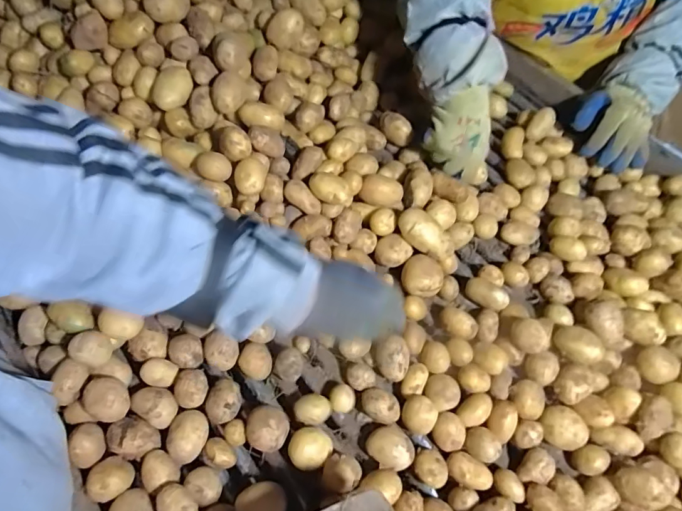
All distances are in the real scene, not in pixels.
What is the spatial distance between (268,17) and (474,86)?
0.348 meters

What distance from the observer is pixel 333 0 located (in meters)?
0.780

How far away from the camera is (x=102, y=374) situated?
0.482m

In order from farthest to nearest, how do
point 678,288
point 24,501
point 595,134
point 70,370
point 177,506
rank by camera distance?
point 595,134
point 678,288
point 70,370
point 177,506
point 24,501

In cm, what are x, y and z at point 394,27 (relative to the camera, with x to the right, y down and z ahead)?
(10.4, -44.7, 84.1)

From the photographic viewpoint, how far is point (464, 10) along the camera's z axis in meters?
0.610

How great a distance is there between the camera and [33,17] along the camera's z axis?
0.619 m

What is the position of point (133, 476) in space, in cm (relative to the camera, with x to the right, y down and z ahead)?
(-22.7, 24.2, 45.2)

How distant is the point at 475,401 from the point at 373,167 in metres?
0.356

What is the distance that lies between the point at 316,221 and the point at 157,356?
0.876 ft

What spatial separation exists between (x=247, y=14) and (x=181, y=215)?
48.2 centimetres

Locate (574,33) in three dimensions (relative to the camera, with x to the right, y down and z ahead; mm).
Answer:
(412, -394, 775)

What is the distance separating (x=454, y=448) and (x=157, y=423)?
0.348 meters

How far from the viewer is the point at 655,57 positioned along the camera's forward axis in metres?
0.729

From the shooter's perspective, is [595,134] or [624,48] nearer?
[595,134]

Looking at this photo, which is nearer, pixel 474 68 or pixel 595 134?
pixel 474 68

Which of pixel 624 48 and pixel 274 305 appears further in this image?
pixel 624 48

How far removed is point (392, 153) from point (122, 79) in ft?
1.433

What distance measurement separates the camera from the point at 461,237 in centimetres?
64.1

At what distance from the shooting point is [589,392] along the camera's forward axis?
21.12 inches

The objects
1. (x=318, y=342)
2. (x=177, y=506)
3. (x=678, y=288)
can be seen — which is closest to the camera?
(x=177, y=506)

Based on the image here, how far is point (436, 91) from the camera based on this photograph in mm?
606

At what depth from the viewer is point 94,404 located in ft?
1.471
